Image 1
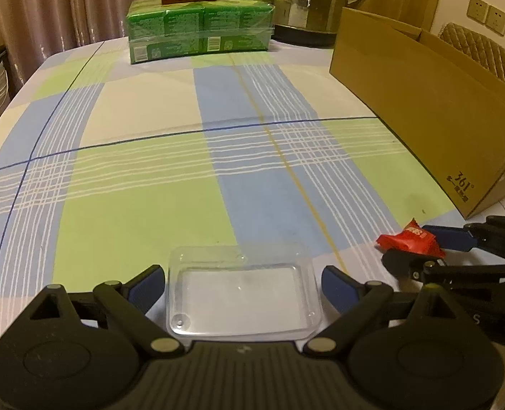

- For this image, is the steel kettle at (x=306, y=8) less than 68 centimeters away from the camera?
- Yes
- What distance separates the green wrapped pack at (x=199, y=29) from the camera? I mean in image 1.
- 38.4 centimeters
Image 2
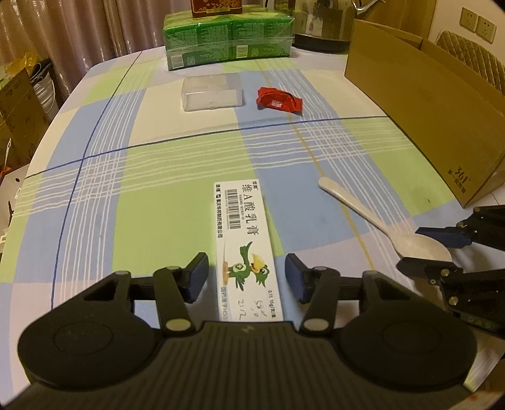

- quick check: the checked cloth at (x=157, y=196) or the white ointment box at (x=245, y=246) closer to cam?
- The white ointment box
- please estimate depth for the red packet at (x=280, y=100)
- 30.3 centimeters
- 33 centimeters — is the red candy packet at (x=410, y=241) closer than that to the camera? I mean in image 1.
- Yes
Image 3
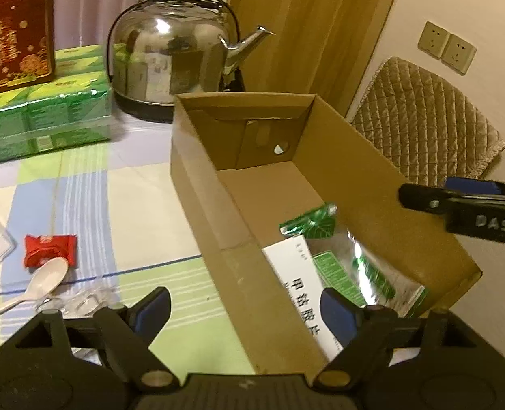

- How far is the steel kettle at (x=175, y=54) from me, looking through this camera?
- 45.9 centimeters
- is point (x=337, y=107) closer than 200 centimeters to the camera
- Yes
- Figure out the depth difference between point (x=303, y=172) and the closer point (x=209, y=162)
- 23.4 centimeters
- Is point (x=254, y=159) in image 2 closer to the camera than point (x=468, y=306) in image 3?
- Yes
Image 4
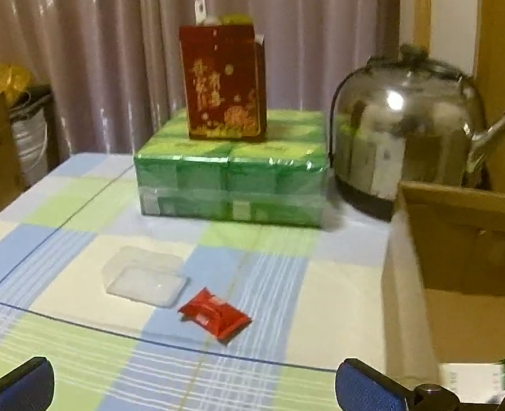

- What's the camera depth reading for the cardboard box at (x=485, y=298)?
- 45.4 centimeters
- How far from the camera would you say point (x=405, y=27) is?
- 120.4 centimeters
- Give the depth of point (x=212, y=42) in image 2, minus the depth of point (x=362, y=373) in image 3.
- 31.7 centimeters
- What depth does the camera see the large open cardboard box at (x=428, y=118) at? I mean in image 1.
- 25.2 centimeters
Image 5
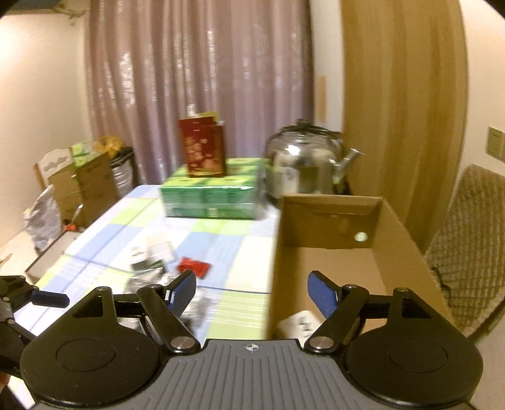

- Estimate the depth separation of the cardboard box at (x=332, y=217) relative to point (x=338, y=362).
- 41.5 centimeters
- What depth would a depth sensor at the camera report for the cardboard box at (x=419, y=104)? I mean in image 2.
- 24.2 centimeters
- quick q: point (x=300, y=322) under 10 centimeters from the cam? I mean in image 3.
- No
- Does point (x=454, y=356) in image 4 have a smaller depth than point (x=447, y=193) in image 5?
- Yes
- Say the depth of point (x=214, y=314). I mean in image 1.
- 16.0 centimeters
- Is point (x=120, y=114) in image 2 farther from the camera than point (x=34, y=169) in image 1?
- Yes
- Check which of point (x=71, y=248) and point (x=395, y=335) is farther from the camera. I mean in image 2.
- Point (x=71, y=248)
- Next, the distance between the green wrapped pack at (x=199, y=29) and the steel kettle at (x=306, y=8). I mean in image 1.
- 25.8 centimeters
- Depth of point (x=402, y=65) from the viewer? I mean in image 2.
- 24.4 centimeters
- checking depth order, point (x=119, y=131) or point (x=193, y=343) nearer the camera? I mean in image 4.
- Point (x=193, y=343)
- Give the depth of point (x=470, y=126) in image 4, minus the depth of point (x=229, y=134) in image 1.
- 27.9 centimeters
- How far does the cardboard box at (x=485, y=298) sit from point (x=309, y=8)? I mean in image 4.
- 123.3 centimeters
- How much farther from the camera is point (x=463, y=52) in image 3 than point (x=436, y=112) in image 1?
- 32.0 centimeters
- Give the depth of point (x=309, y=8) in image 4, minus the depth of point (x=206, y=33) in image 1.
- 100.6 centimeters
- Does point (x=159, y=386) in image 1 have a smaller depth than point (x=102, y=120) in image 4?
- Yes
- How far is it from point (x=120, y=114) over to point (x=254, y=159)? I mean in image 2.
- 23.8 centimeters
